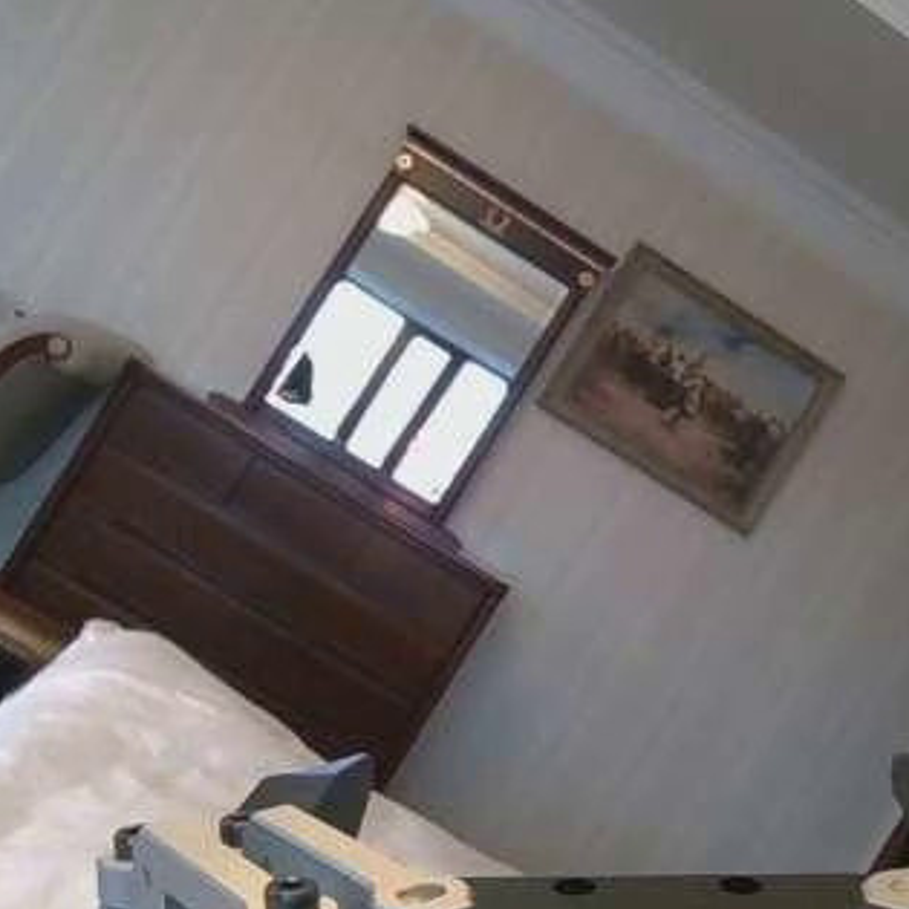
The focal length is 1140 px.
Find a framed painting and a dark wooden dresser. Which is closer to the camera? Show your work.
Framed painting: pixel (688, 385), depth: about 355.3 cm
Dark wooden dresser: pixel (194, 529), depth: about 295.1 cm
Compare the depths: 295.1 < 355.3
Answer: dark wooden dresser
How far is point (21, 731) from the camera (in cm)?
110.9
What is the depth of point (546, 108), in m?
3.46
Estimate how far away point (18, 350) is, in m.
2.62
